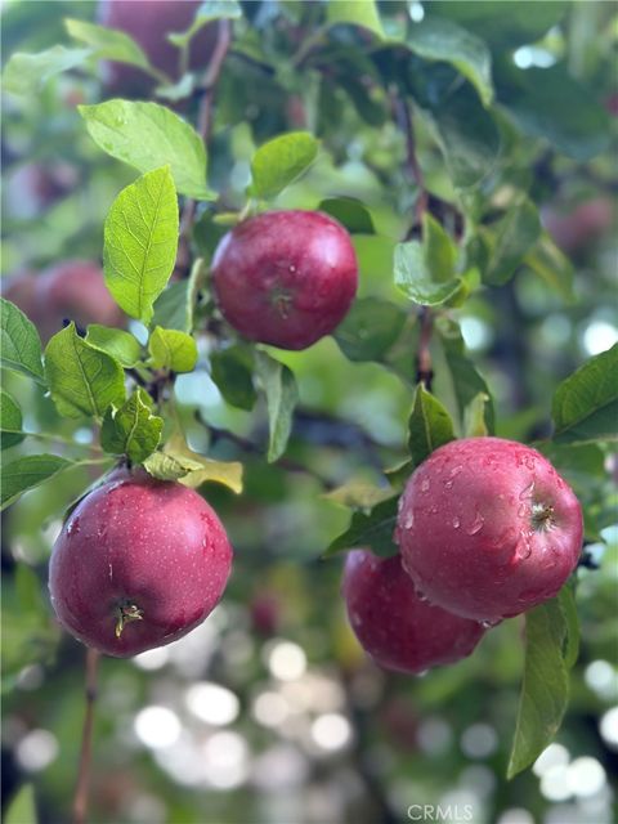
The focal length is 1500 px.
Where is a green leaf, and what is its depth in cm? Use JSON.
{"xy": [541, 685], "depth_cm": 59.2}
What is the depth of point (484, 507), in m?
0.548
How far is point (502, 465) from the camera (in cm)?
55.5
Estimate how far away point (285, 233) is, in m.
0.623
